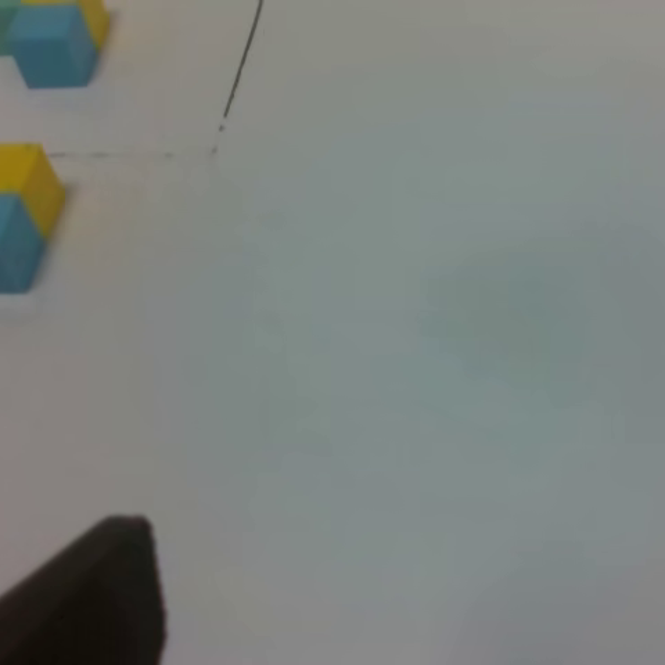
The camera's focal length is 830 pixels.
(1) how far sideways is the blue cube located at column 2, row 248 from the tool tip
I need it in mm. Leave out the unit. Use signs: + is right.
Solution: -187
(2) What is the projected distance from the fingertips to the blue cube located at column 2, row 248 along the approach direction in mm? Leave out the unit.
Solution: 262
